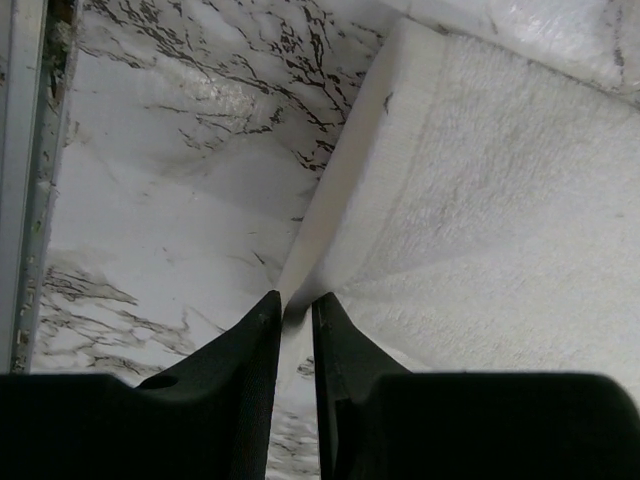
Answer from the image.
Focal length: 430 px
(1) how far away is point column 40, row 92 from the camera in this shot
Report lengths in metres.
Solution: 0.162 m
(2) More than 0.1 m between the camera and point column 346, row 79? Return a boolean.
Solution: True
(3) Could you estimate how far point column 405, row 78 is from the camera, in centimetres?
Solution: 13.7 cm
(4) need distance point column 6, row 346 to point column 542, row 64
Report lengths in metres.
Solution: 0.298 m
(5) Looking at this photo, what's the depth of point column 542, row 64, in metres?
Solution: 0.136 m
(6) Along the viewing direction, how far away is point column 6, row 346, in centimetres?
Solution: 24.7 cm
